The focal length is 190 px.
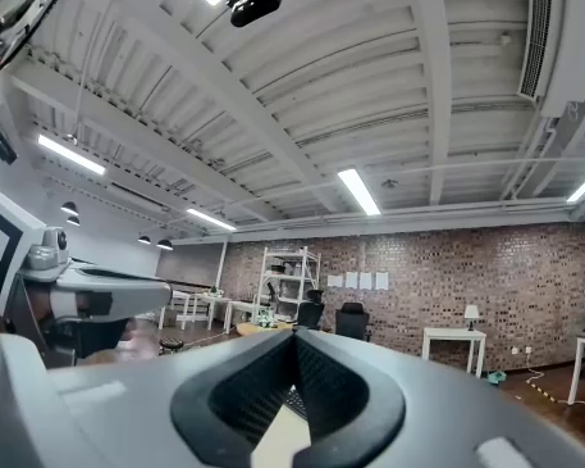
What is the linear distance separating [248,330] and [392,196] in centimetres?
302.6

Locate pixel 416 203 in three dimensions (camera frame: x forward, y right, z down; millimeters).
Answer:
(3158, 2292, -568)

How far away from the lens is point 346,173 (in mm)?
1815

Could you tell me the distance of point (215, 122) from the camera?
6.750 ft

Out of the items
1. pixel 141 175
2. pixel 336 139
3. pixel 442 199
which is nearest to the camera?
pixel 336 139

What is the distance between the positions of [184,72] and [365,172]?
98.99 inches

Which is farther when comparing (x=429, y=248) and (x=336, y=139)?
(x=429, y=248)

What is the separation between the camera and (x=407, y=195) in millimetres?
3004

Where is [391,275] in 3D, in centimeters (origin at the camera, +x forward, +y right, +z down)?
(301.9, 167.6, 70.1)

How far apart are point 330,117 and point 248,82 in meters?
0.90

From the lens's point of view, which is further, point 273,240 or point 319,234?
point 273,240

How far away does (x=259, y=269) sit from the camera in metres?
4.60

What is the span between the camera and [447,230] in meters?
2.69

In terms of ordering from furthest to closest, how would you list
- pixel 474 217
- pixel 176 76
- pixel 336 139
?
1. pixel 474 217
2. pixel 336 139
3. pixel 176 76

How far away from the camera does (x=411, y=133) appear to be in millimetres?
1816

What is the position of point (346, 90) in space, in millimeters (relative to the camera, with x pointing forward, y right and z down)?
(1502, 492, -1331)

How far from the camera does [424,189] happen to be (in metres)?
2.72

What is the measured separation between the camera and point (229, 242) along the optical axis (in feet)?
18.11

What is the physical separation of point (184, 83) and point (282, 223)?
118.12 inches

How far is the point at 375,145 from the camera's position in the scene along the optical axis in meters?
2.12

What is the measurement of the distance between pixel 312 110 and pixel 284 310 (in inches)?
142.81

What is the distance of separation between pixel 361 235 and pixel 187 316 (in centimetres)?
452.1
